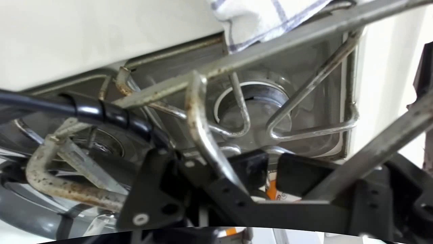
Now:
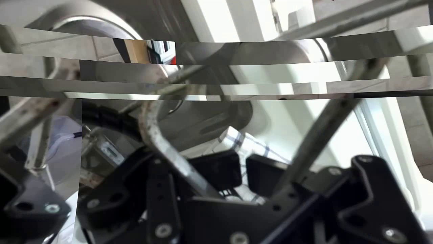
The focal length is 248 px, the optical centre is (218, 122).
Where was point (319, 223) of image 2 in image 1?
on the gripper
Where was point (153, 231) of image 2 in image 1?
on the gripper
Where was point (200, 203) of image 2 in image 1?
on the gripper
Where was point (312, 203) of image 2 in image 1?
on the gripper
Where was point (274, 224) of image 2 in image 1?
on the gripper
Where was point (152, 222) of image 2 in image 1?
on the gripper
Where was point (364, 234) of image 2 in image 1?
on the gripper
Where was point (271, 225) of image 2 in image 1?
on the gripper
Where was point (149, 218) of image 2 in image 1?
on the gripper
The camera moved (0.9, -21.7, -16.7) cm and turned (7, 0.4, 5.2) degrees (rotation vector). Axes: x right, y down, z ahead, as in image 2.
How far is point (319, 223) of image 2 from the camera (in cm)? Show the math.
Match in image 1: it moves with the camera, so can't triangulate
Depth ≈ 8.6 cm
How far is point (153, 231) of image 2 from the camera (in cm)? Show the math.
Match in image 1: it moves with the camera, so can't triangulate
Depth ≈ 8.1 cm
